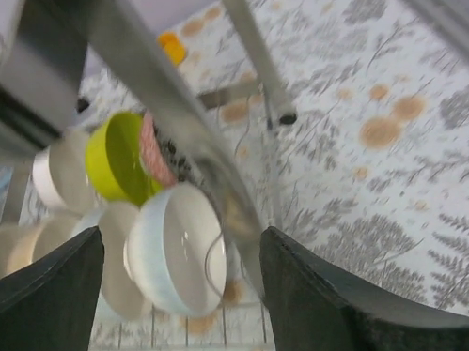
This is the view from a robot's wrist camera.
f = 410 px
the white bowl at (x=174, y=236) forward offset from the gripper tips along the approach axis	0.109 metres
